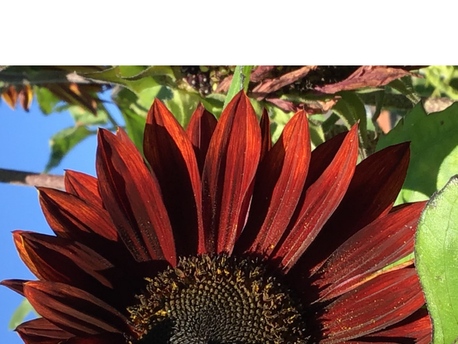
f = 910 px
**Question:** Can I get the width of the red petal at (229,173)? Roughly is fine. Tell me briefly.
**Answer:** Approximately 17 millimeters.

**Question:** Please report the distance between the lens and the flower disc florets. Roughly is fine. Tell me briefly.
**Answer:** 312 millimeters.

**Question:** What does the red petal at (229,173) measure lengthwise? Roughly is fine. Tell me briefly.
**Answer:** Somewhere around 56 millimeters.

